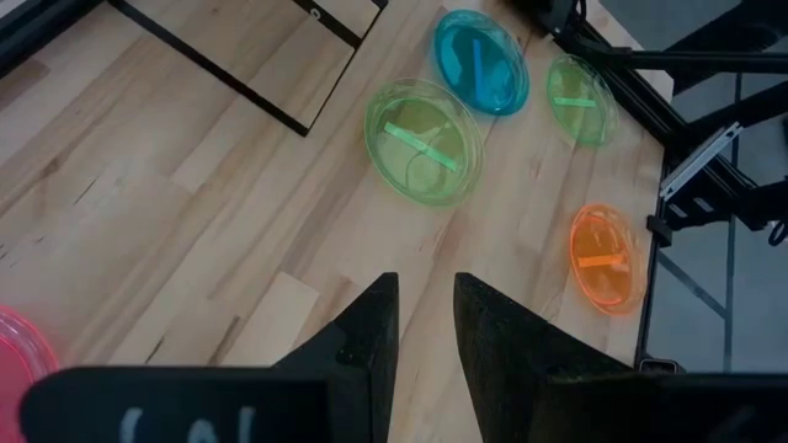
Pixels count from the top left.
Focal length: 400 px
distance, fingertips to the green plate seen at column 422, row 139: 0.375 m
